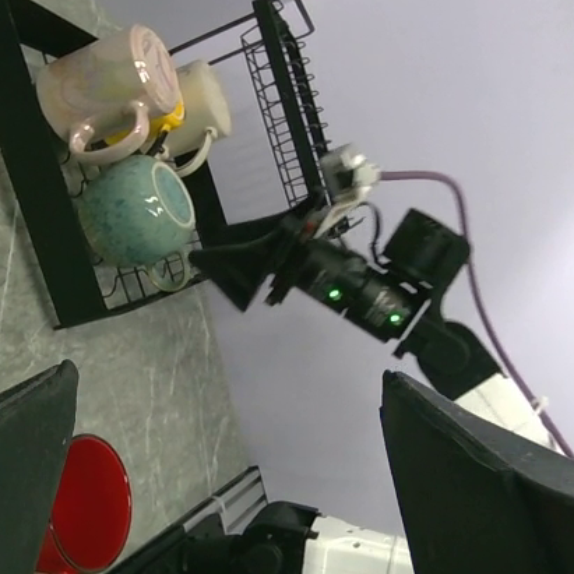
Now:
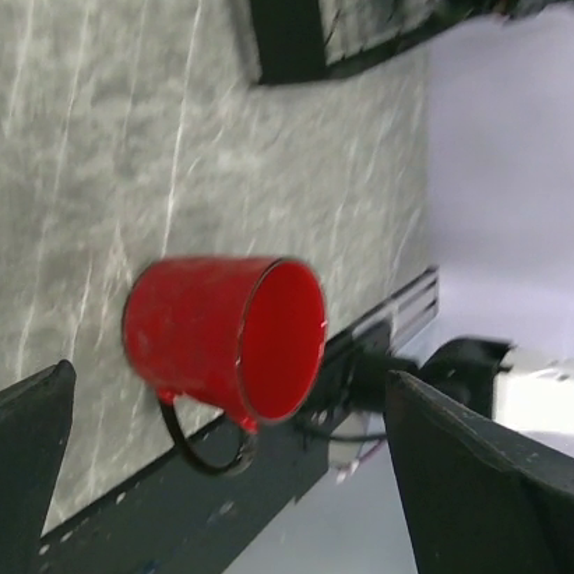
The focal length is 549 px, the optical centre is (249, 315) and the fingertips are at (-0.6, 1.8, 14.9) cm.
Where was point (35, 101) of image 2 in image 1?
out of view
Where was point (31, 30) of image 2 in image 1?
out of view
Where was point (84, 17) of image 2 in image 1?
out of view
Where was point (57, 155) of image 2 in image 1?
out of view
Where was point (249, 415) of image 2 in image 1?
[68, 568]
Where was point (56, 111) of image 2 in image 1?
out of view
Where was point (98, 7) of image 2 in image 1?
out of view
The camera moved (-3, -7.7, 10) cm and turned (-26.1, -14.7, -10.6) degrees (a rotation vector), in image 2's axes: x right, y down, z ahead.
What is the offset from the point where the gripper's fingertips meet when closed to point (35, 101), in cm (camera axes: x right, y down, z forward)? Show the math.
In image 1: out of view, so can't triangulate
Depth ≈ 24.9 cm
Right of the camera = (x − centre x) × depth / focal length = (35 − 249) × 24.9 / 549 = -9.7 cm
Down from the camera = (y − centre y) × depth / focal length = (101 − 315) × 24.9 / 549 = -9.7 cm
From the fingertips = (right, down, depth) − fingertips = (-9.7, -9.7, 24.9) − (-0.6, 1.8, 14.9) = (-9.1, -11.5, 10.0) cm
Between the fingers? no
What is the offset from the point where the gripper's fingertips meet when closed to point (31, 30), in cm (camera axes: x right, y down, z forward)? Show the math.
In image 1: out of view, so can't triangulate
Depth ≈ 24.3 cm
Right of the camera ≈ -9.8 cm
Down from the camera ≈ -12.8 cm
From the fingertips = (right, down, depth) − fingertips = (-9.8, -12.8, 24.3) − (-0.6, 1.8, 14.9) = (-9.2, -14.6, 9.4) cm
Between the fingers? no
